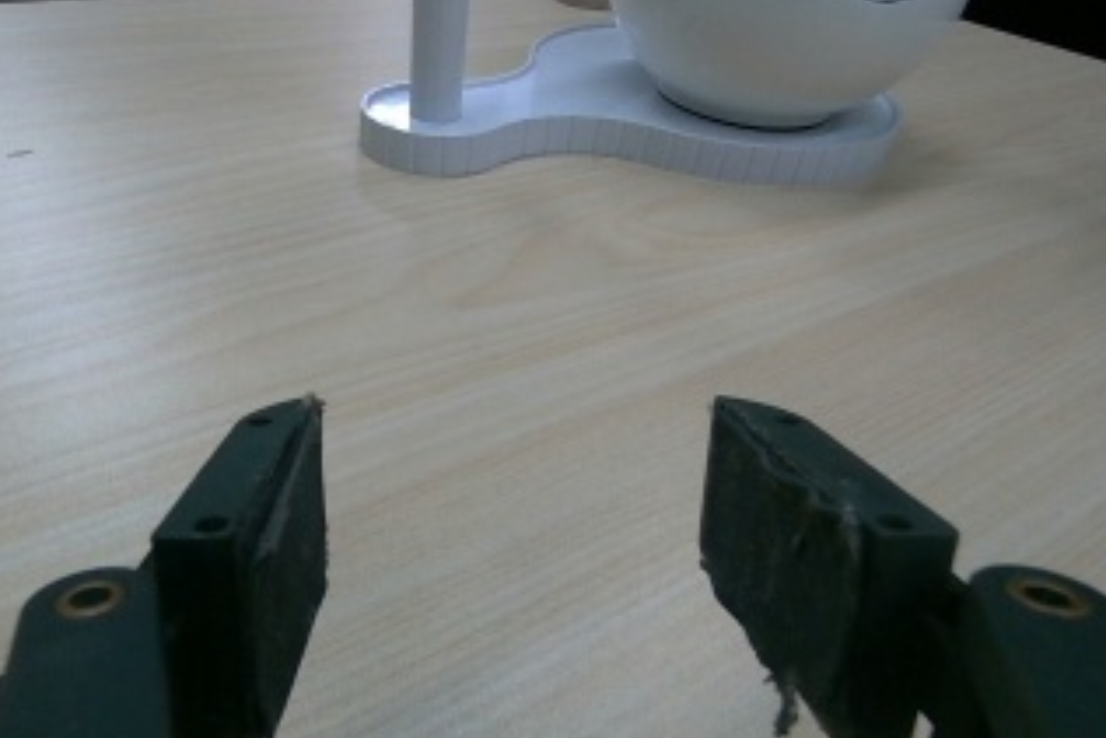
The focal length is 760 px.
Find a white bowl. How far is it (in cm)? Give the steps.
Pixel: (768, 54)
Edge pixels: (635, 54), (925, 54)
Apparent span = 925 - 635 = 290 px
Real span: about 10.4 cm
Depth = focal length * real span / apparent span = 760 * 10.4 / 290 = 27.3 cm
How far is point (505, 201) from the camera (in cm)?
27.2
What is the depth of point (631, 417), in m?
0.19
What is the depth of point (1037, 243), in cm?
28.2
